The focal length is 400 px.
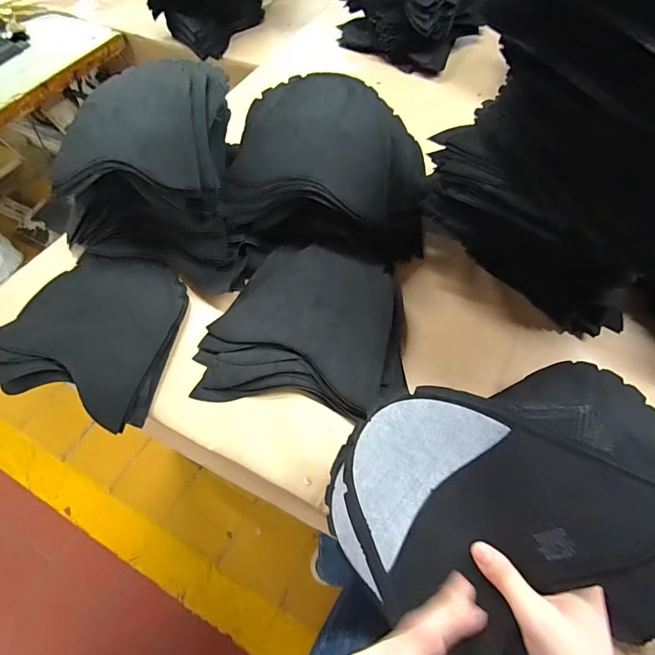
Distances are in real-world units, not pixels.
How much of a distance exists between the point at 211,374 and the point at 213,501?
0.74m

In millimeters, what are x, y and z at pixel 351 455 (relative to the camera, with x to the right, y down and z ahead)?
(24, 132, 411)

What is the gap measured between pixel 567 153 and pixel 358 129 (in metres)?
0.29

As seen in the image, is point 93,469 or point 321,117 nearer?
point 321,117

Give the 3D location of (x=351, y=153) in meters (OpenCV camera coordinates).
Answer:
(0.034, -0.245, 0.563)

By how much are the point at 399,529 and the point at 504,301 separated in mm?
379

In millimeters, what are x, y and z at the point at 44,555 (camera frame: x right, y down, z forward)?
(-793, 641, 1126)

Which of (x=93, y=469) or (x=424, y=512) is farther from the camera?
(x=93, y=469)

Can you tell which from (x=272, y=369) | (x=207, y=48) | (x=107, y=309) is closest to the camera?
(x=272, y=369)

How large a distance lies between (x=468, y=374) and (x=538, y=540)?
10.60 inches

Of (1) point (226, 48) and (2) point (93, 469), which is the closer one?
(1) point (226, 48)

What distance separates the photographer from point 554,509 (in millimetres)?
278

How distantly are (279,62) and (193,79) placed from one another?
46.8 centimetres

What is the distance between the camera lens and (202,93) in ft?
1.88

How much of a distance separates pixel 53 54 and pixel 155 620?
4.936ft

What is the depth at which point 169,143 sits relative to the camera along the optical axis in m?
0.56

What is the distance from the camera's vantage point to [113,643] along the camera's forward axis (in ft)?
3.28

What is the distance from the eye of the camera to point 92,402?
0.52m

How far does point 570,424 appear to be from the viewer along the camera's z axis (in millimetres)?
320

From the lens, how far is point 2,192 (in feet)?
5.70

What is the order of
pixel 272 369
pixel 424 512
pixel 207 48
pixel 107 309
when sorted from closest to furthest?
pixel 424 512
pixel 272 369
pixel 107 309
pixel 207 48

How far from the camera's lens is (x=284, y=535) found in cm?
109.6

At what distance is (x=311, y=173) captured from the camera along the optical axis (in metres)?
0.57
